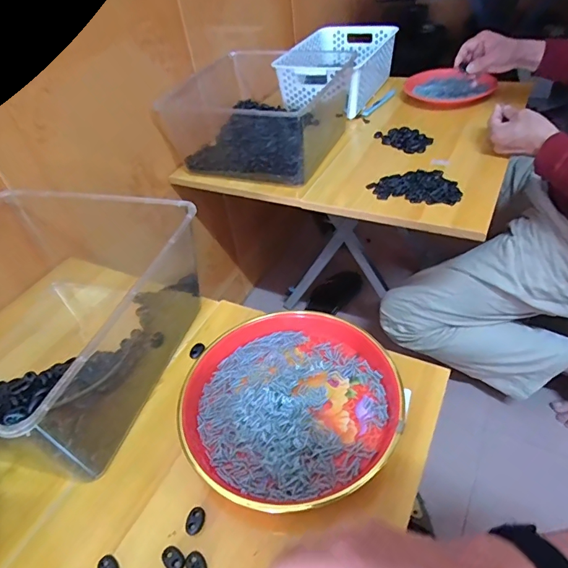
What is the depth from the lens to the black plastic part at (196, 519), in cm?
38.8
